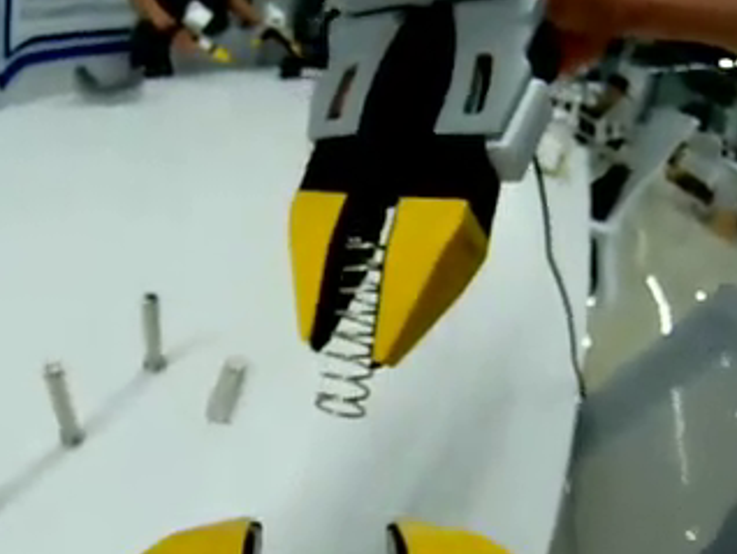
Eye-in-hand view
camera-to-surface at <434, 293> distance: 13.1 cm
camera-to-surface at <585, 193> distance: 97.8 cm
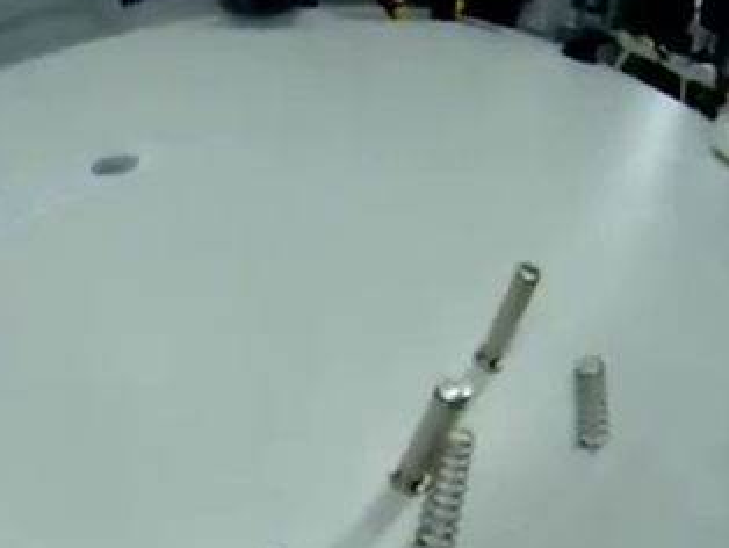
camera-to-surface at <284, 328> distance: 23.8 cm
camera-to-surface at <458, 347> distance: 24.9 cm
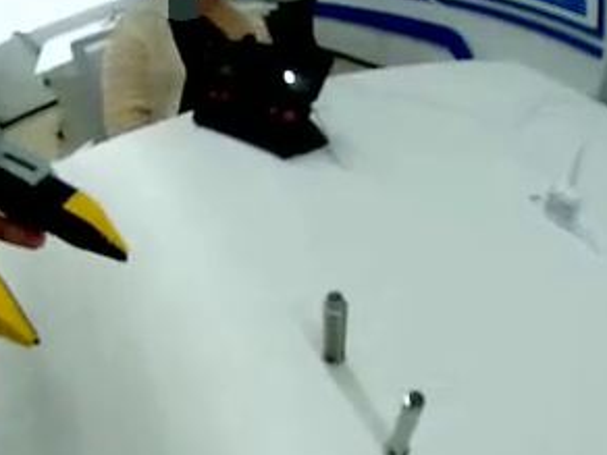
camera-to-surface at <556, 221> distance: 41.6 cm
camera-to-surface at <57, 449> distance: 23.0 cm
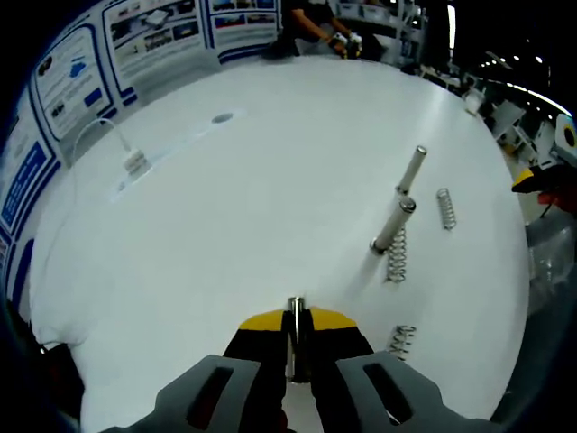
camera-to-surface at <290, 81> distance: 43.4 cm
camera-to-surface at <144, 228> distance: 16.4 cm
